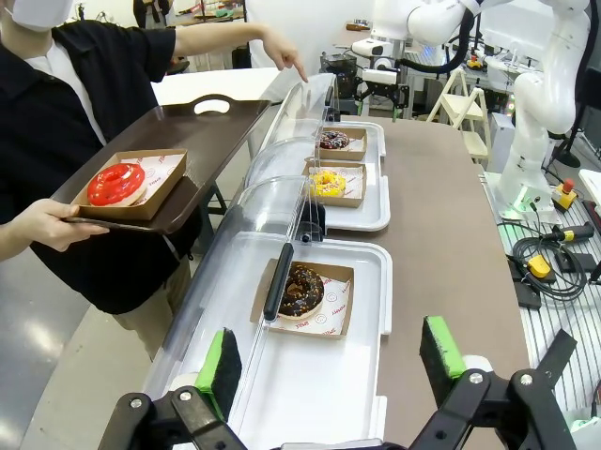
- How far from the camera would you say point (113,389) is?
- Around 49.1 in
- How far from the camera would you say point (280,416) is?
- Around 16.0 in
- How far from the camera would you say point (198,88) is?
- Around 53.2 in
- How far from the camera would you say point (106,221) is?
- Around 14.4 in
- How far from the camera would you say point (86,288) is?
- Around 23.1 in
- How far from the camera would you say point (469,87) is?
- Around 77.1 in
- Depth estimate for point (477,181), please.
- Around 30.5 in
